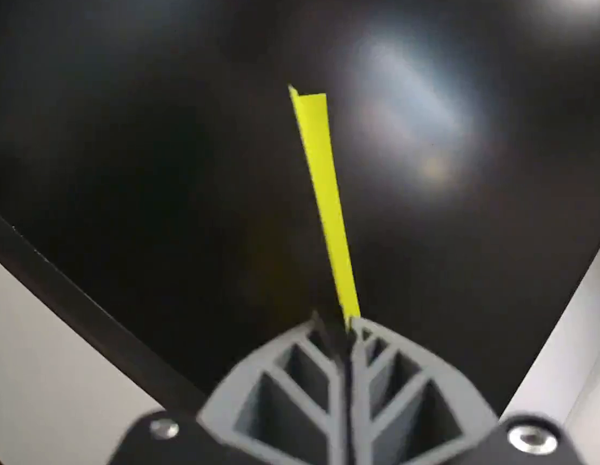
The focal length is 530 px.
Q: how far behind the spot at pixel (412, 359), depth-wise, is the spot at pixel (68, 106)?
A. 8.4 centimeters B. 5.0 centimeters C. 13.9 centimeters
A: C.
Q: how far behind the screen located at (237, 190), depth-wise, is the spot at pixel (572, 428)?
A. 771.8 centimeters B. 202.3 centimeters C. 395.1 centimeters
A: B.
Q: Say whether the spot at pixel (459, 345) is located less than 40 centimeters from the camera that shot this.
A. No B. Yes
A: B.
